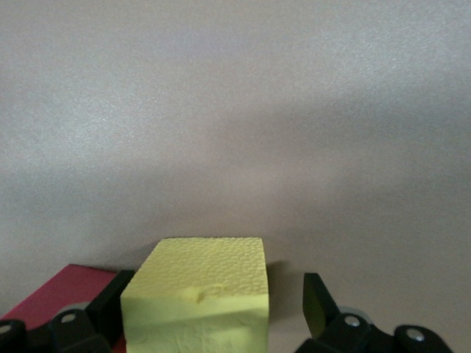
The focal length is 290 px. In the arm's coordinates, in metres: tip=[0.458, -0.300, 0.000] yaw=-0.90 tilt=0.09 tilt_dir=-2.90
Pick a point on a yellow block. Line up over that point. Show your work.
Yellow block: at (199, 295)
Where the gripper would land: (221, 280)
Offset right in the picture ≈ -0.003 m
Offset up in the picture ≈ 0.025 m (measured parallel to the ground, though from here the point appears below the landing spot)
Picture right, in the arm's axes = (cos(yaw), sin(yaw)) = (cos(-0.90), sin(-0.90)) = (0.622, -0.783)
Picture up, in the arm's axes = (-sin(yaw), cos(yaw)) = (0.783, 0.622)
Move = offset right * picture right + offset up * picture up = -0.003 * (0.622, -0.783) + 0.025 * (0.783, 0.622) = (0.018, 0.018) m
New position = tip + move = (0.458, -0.300) + (0.018, 0.018) = (0.476, -0.282) m
Distance to move = sqrt(0.018^2 + 0.018^2) = 0.025 m
Lined up to begin with (within 0.02 m)? 0.025 >= 0.02, so no
